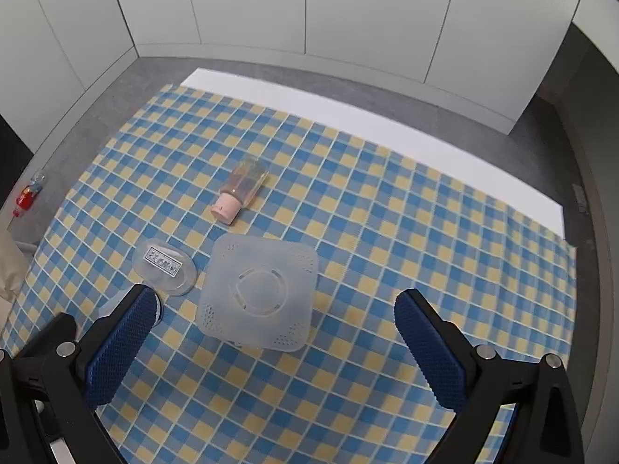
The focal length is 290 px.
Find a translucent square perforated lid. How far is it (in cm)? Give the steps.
Location: (259, 293)
Edge pixels: (202, 283), (313, 302)
Size in the image = √((313 − 202)² + (302 − 283)²) = 113 px
Physical size ≈ 7.9 cm
Distance = focal length × physical size ÷ size in the image = 290 × 7.9 ÷ 113 = 20.3 cm
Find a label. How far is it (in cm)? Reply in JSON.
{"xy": [166, 267], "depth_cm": 21.3}
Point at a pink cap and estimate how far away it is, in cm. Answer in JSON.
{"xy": [226, 208], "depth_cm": 22.9}
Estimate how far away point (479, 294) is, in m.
0.20
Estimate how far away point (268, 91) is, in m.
0.33
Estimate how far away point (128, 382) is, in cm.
17.9
